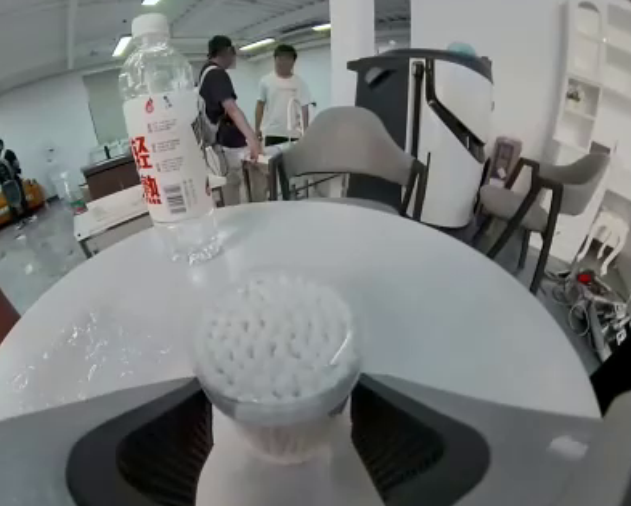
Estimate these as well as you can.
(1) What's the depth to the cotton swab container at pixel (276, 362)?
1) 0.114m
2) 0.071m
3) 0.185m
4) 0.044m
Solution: 2) 0.071m
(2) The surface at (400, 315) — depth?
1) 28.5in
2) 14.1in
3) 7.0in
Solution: 3) 7.0in
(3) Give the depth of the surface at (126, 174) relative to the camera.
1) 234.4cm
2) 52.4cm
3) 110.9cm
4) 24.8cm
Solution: 1) 234.4cm
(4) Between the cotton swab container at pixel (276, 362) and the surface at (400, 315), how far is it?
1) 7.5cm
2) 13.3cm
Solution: 2) 13.3cm
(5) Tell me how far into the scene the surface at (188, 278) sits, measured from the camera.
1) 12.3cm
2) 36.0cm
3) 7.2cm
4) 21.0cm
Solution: 4) 21.0cm
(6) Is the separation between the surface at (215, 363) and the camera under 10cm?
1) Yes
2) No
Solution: 1) Yes
